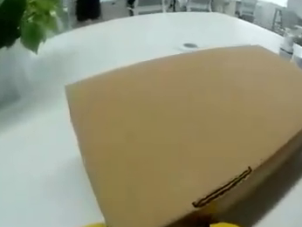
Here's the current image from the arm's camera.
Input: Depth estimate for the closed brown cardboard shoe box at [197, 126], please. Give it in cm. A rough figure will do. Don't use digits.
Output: Twelve centimetres
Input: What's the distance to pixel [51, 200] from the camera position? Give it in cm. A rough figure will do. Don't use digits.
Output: Seventeen centimetres
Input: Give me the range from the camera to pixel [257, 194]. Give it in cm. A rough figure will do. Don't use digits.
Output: Sixteen centimetres
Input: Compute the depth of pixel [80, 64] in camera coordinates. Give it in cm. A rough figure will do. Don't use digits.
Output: Forty-four centimetres
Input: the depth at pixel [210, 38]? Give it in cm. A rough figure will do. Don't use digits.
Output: Fifty-seven centimetres
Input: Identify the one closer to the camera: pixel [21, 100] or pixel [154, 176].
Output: Pixel [154, 176]
